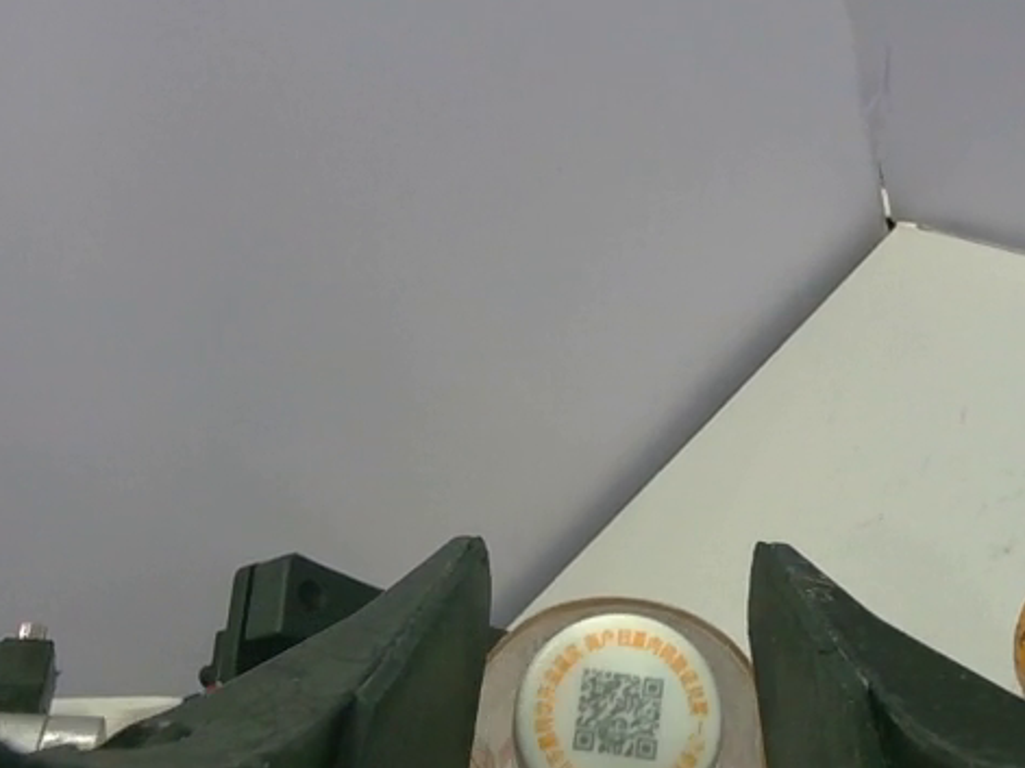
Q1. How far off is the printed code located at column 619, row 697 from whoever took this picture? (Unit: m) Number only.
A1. 0.133

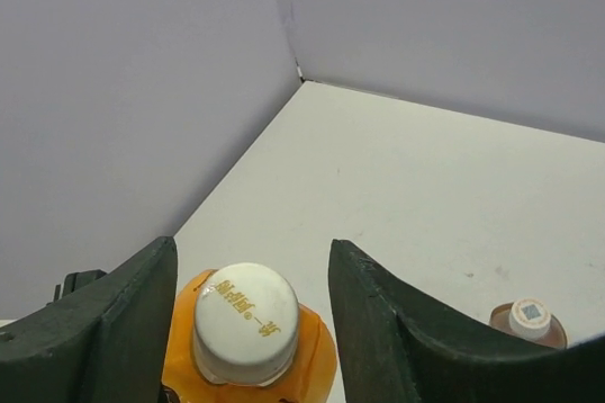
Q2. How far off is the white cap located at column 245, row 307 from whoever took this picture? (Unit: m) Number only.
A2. 0.134

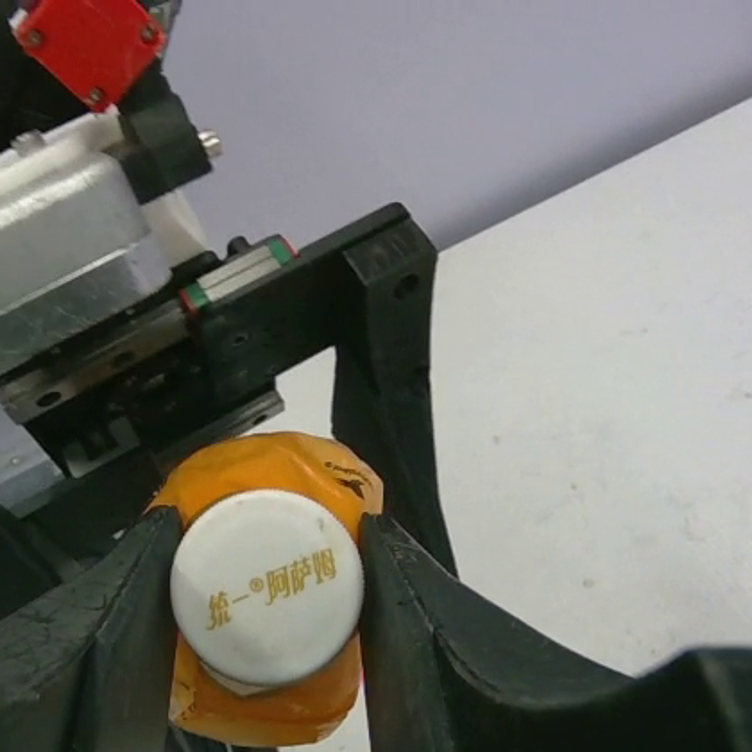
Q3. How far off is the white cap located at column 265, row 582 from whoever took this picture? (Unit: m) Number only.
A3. 0.117

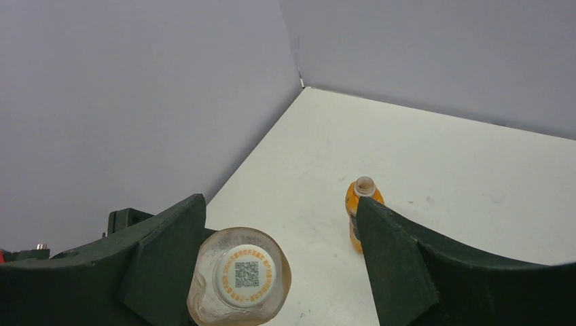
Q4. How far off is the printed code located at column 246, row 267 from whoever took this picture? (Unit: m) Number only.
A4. 0.143

